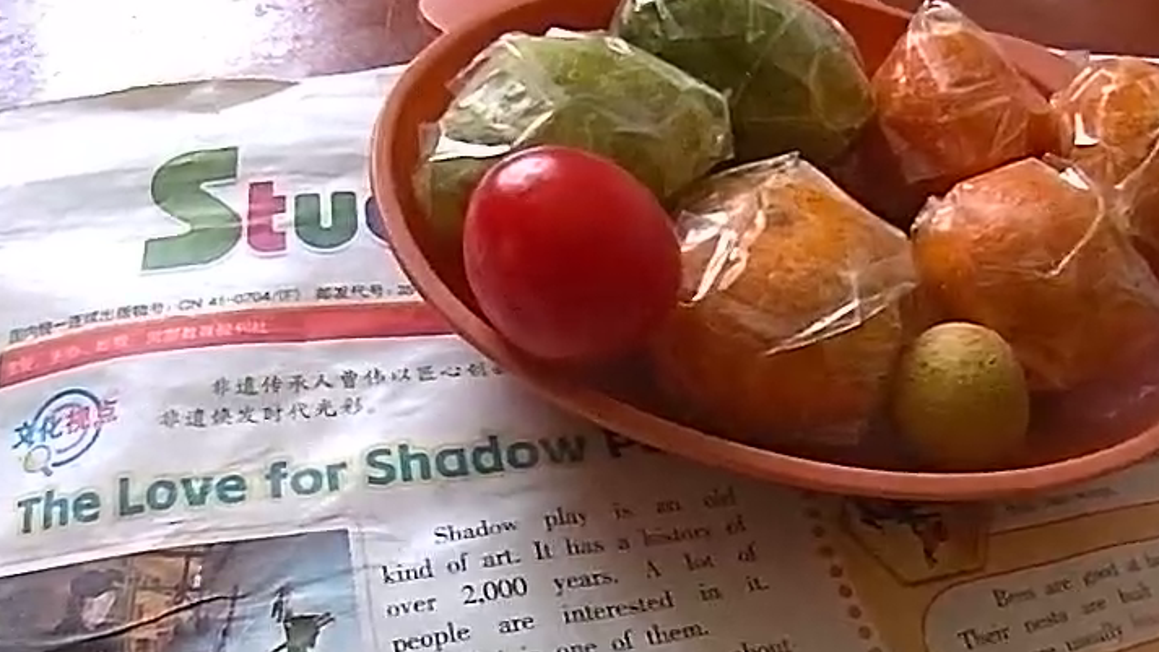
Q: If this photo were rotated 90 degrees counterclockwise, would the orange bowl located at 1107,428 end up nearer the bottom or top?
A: top
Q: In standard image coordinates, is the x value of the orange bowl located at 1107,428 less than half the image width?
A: no
